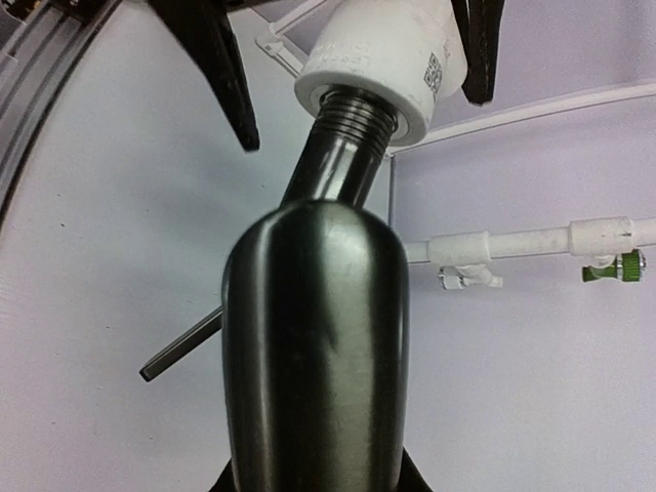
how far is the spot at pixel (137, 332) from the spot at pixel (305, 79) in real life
roughly 0.382 m
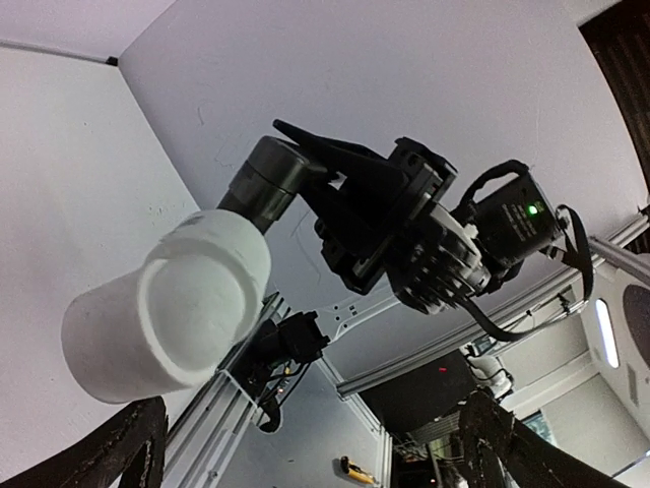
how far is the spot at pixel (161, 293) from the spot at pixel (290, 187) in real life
roughly 0.083 m
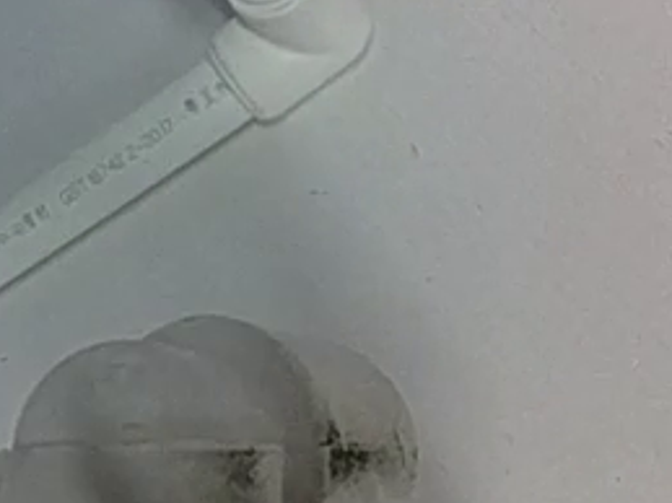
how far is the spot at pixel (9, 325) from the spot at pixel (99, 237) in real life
roughly 0.048 m
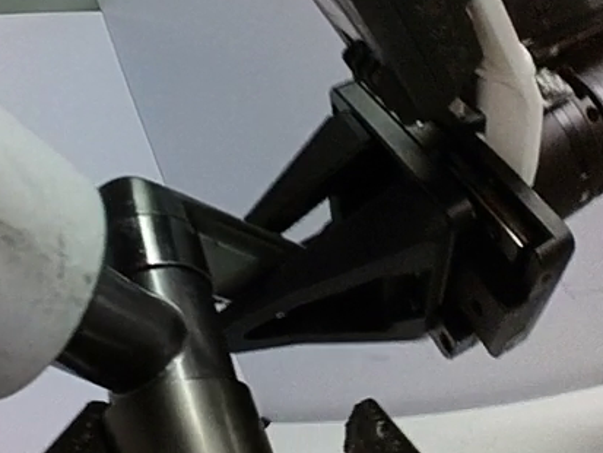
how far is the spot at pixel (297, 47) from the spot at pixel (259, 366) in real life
roughly 0.611 m
